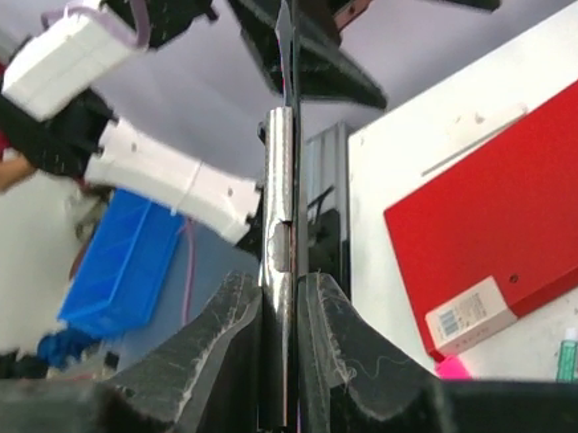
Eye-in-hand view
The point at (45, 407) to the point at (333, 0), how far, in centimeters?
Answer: 37.7 cm
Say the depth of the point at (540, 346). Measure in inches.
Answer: 20.5 in
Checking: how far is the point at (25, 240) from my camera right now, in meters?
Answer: 2.242 m
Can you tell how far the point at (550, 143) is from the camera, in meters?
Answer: 0.617 m
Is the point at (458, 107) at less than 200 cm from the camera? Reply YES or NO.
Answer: YES
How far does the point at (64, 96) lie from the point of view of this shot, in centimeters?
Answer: 55.1 cm
